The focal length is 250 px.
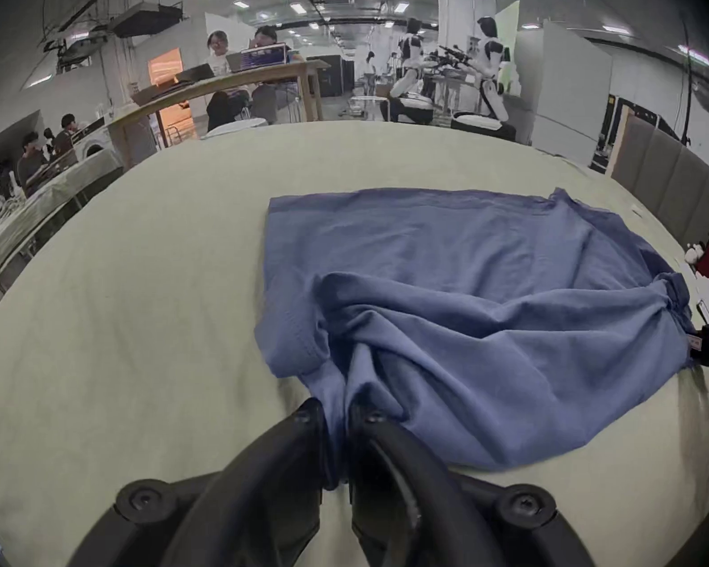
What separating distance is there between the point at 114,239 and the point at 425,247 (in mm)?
433

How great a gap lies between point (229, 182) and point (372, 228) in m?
0.285

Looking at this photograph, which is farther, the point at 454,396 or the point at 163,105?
the point at 163,105

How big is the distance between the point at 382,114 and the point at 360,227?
11.404ft

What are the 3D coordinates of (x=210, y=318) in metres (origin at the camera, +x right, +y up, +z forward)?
(-0.111, -0.027, 0.174)

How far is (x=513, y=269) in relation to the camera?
0.667 feet

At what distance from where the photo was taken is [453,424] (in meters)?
0.122

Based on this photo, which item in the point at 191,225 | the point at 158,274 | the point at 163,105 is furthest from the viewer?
the point at 163,105

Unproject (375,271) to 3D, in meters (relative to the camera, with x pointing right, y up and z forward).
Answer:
(0.017, 0.010, 0.197)

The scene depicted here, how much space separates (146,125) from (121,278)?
2.538 metres

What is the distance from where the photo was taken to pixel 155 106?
1.084m

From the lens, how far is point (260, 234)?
252 millimetres

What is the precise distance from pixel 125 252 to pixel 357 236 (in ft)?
1.001

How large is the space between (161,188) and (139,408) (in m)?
0.461

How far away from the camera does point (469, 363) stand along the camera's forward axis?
0.141 meters

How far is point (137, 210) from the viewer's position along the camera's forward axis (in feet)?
1.090

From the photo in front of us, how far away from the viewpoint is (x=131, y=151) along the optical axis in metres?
1.359

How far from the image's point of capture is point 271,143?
1.769ft

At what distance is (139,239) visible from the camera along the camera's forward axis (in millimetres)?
261

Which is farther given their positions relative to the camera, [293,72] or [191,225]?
[293,72]

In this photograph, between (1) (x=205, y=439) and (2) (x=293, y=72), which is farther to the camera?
(2) (x=293, y=72)

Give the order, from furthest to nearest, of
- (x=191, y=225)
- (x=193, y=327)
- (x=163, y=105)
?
(x=163, y=105)
(x=191, y=225)
(x=193, y=327)

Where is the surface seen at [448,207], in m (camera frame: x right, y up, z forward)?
(0.110, 0.088, 0.276)
